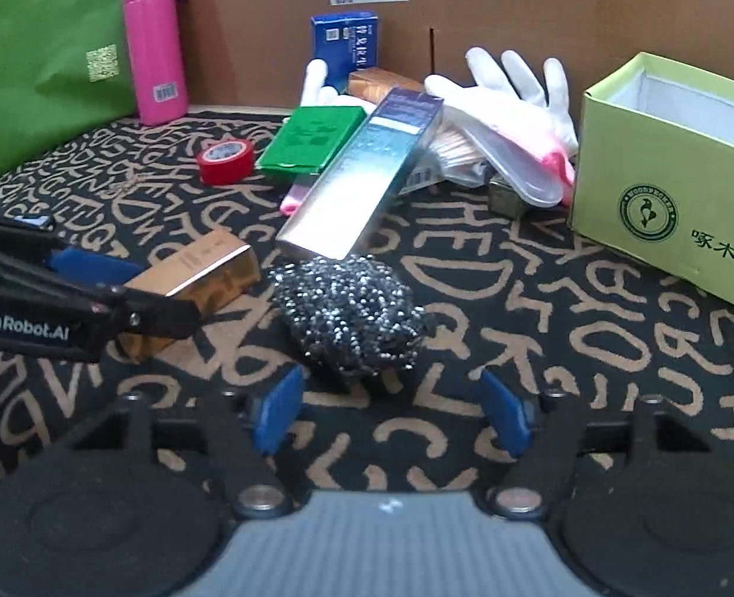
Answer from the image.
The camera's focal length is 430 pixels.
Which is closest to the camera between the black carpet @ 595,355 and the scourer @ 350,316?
The scourer is closest.
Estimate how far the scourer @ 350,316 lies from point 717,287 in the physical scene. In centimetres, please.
About 20.0 cm.
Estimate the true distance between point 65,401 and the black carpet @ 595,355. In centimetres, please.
Approximately 24.8 cm.
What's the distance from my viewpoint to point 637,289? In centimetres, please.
It's about 20.2 cm away.
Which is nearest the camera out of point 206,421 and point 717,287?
Going with point 206,421.
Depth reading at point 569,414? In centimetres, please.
8.2 cm from the camera.
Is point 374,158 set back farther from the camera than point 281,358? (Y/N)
Y
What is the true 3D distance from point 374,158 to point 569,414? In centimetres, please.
About 19.6 cm, straight-line.
